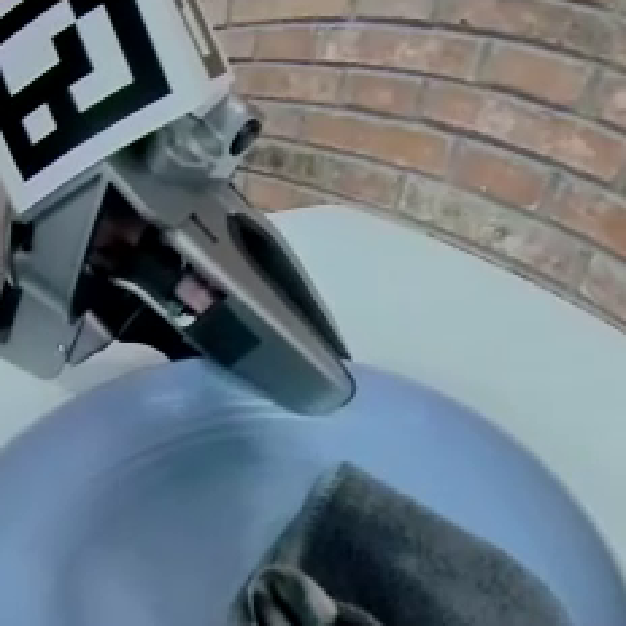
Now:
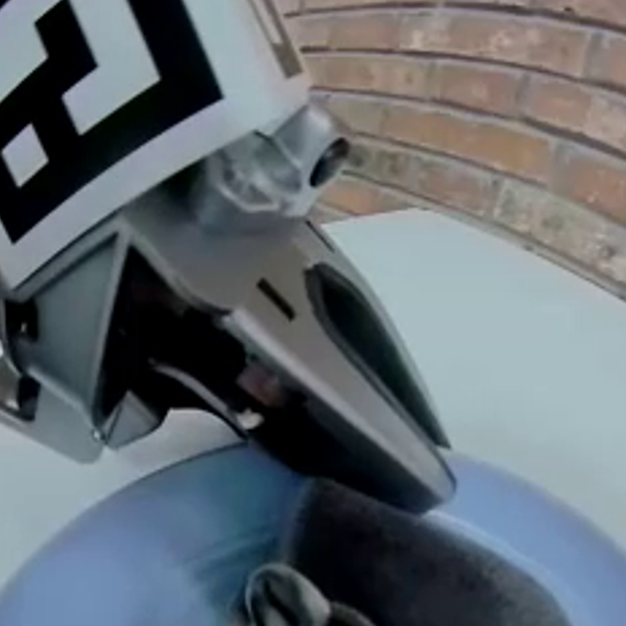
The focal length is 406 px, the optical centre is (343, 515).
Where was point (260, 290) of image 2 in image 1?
[191, 220]
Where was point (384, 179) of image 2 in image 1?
[301, 179]
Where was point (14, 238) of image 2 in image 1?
[25, 178]
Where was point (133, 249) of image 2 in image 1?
[111, 184]
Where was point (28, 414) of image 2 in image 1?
[2, 338]
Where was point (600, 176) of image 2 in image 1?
[491, 167]
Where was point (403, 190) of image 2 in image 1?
[318, 188]
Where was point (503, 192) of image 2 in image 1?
[407, 186]
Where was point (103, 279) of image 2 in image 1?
[88, 206]
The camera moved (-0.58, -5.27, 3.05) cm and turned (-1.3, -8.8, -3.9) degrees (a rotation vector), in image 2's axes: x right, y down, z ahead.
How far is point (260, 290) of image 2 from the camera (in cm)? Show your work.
Same point in image 1: (191, 220)
Lens distortion: too large to triangulate
Depth by eye ~ 9.0 cm
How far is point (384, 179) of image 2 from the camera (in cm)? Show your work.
Same point in image 1: (301, 179)
Lens distortion: too large to triangulate
Depth by eye ~ 46.1 cm
